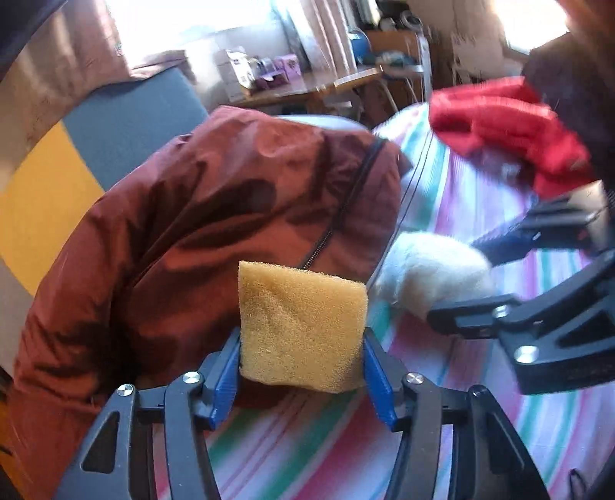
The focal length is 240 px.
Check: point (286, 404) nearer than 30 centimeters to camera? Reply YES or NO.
YES

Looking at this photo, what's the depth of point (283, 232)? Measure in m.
approx. 0.151 meters

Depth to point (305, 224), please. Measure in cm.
approx. 16.2 centimeters

